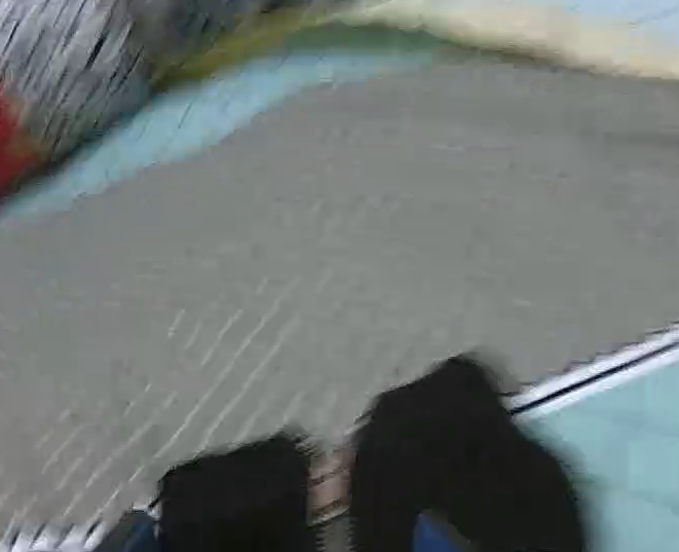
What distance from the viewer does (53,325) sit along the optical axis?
358 mm

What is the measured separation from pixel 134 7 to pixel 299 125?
140 millimetres

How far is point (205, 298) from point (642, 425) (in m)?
0.195

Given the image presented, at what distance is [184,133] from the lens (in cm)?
45.6

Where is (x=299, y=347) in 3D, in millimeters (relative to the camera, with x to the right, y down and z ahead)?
(-16, 28, 302)

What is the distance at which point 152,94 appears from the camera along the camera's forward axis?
0.488m

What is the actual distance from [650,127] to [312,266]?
0.564ft

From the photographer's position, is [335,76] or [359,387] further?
[335,76]

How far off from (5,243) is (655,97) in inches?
14.68

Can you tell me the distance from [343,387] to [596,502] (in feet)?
0.341

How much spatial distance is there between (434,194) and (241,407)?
132 mm

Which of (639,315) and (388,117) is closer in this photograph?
(639,315)

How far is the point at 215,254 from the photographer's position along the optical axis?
36.1 cm

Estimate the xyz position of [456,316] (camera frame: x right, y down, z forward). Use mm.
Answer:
(45, 15, 292)

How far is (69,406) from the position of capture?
0.312 m

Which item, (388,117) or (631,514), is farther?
(388,117)

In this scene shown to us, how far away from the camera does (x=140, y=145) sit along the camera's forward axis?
0.462m

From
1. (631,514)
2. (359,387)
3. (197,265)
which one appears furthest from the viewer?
(197,265)

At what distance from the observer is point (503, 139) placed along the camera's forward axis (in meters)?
0.358

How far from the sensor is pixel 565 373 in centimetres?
25.8

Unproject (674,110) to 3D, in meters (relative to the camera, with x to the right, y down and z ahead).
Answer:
(0.162, -0.082, 0.341)

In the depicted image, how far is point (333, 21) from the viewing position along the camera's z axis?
0.473 metres

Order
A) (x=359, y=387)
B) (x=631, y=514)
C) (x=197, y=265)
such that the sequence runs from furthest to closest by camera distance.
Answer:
1. (x=197, y=265)
2. (x=359, y=387)
3. (x=631, y=514)
